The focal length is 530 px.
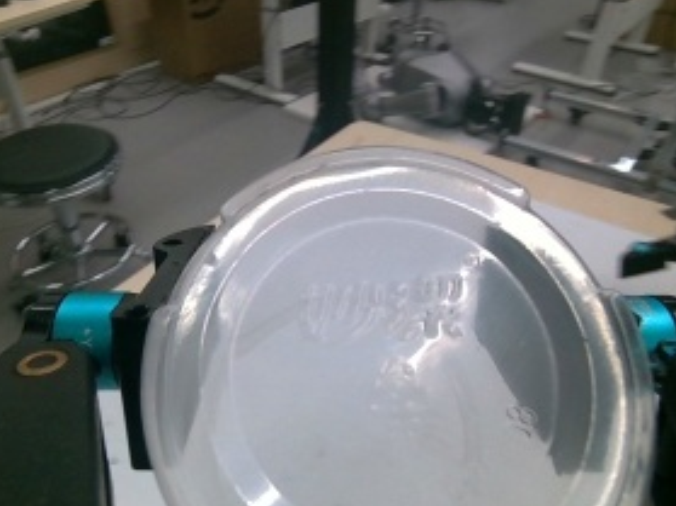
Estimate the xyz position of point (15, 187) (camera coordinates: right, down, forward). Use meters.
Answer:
(-0.669, -0.136, 1.047)

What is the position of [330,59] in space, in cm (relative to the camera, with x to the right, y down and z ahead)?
(-2.2, -53.6, 146.3)

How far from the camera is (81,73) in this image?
8.234 ft

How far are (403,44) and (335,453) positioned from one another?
3106 mm

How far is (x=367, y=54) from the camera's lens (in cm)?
287.1

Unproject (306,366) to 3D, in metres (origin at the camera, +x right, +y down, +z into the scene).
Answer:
(-0.005, 0.017, 0.077)

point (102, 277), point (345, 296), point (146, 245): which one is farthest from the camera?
point (146, 245)

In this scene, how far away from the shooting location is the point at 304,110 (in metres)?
2.381

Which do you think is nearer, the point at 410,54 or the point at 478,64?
the point at 410,54

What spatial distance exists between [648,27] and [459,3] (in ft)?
4.111

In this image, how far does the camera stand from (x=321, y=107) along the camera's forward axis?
61.26 inches

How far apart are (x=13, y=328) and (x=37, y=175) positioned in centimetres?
48.4

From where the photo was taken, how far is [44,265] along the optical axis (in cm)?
139.4

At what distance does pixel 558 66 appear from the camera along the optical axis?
2.791 metres

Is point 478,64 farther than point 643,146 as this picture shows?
Yes

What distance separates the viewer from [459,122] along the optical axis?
6.980 ft

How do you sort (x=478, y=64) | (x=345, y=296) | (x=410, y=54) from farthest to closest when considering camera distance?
(x=478, y=64) → (x=410, y=54) → (x=345, y=296)

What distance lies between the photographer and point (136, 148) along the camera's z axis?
6.781 ft

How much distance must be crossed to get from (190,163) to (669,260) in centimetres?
178.9

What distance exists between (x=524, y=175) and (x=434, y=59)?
1.618 meters

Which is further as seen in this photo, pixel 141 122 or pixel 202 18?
pixel 202 18

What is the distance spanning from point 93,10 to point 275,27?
976 mm

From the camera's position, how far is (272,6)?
220.9 cm
